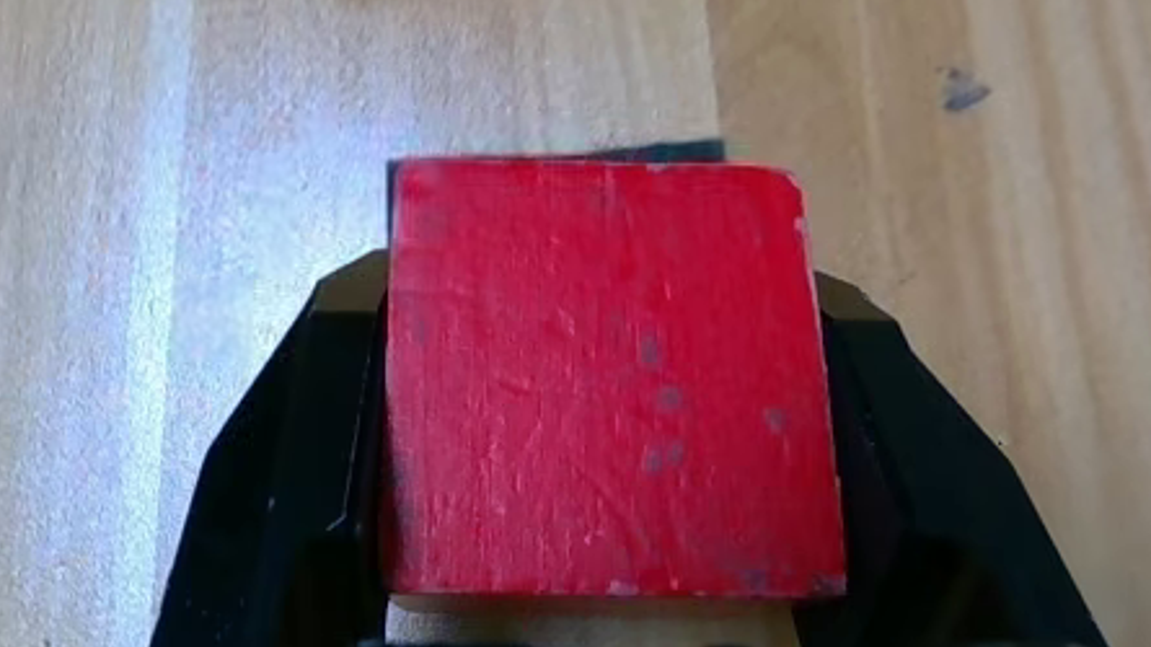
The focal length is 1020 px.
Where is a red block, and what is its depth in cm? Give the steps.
Location: (603, 373)
Opposite edges: (386, 377), (826, 377)
Span in the image = 826 - 386 = 440 px
True span ≈ 4.5 cm
Distance from the camera = focal length * true span / span in the image = 1020 * 4.5 / 440 = 10.4 cm
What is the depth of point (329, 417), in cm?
9.6
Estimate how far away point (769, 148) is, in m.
0.149
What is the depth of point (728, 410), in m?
0.102
